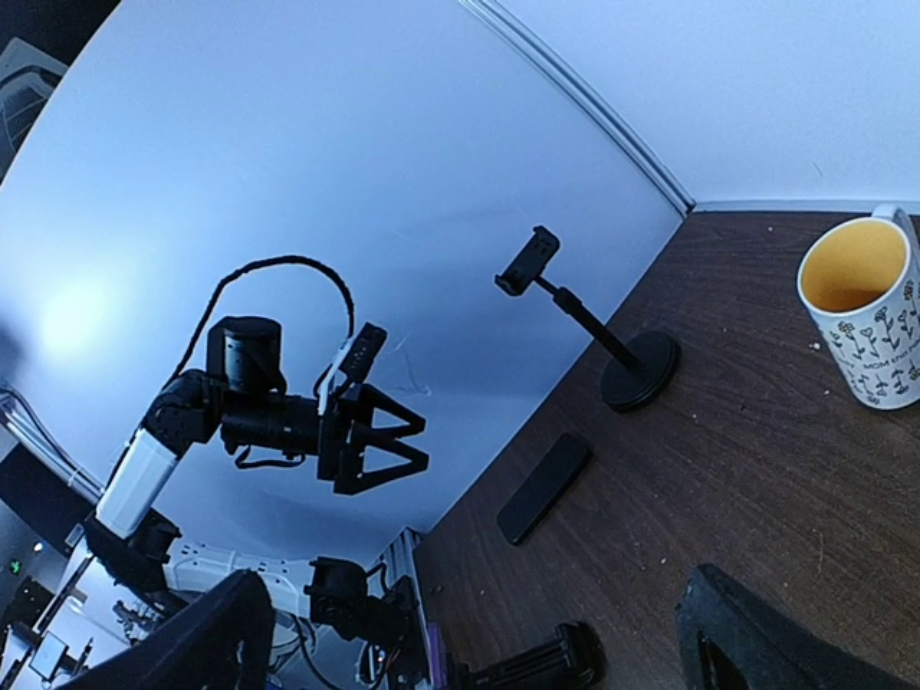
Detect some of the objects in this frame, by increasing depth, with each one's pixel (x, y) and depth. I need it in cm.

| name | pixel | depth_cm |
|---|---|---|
| white floral mug | [858, 282] | 27.9 |
| black phone stand | [640, 368] | 55.2 |
| black smartphone | [567, 457] | 57.0 |

